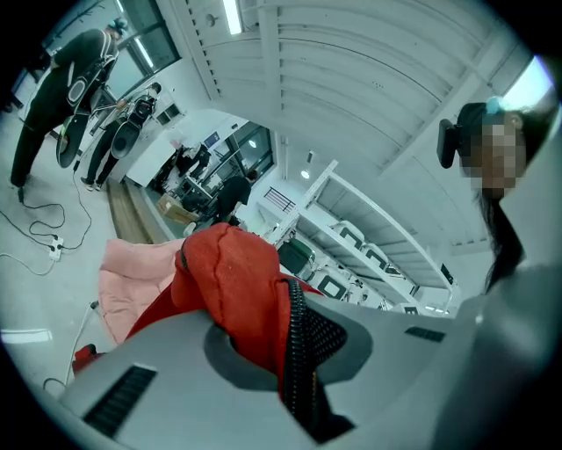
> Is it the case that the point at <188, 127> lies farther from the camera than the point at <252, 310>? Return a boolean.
true
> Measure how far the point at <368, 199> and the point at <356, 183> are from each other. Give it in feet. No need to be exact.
Estimated: 4 feet.
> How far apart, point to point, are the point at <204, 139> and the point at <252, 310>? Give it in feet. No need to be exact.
13 feet or so.
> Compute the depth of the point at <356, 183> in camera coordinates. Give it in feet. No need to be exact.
Depth: 6 feet.
